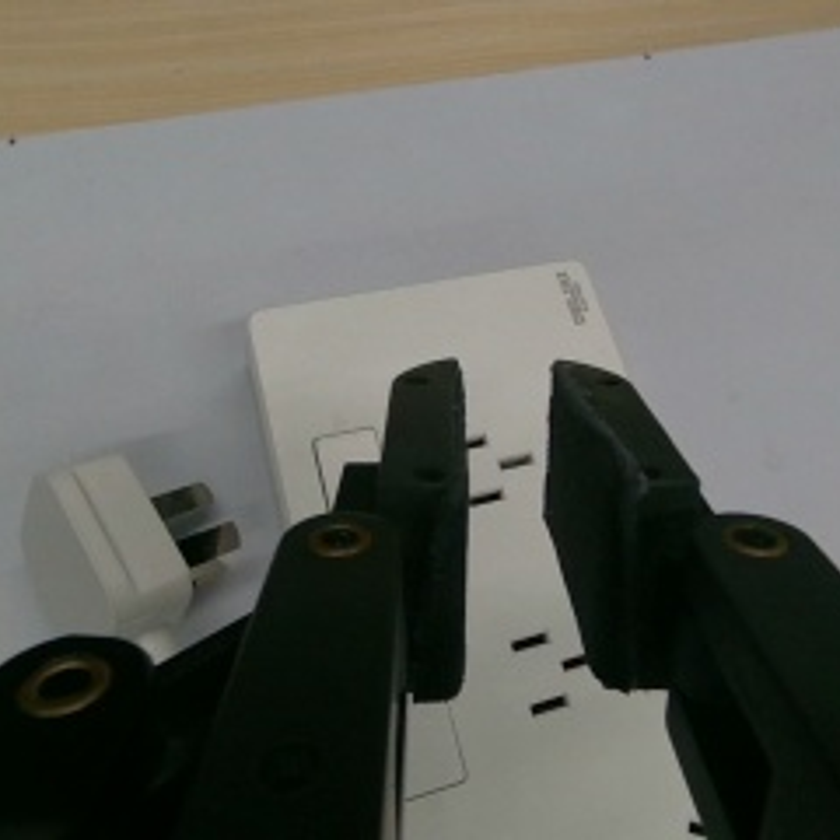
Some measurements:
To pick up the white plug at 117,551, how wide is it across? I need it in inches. Probably around 1.4 in.
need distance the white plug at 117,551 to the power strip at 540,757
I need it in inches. My estimate is 3.5 in.
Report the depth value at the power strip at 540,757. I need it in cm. The depth is 14.5 cm.
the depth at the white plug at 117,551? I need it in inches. Looks like 5.3 in.
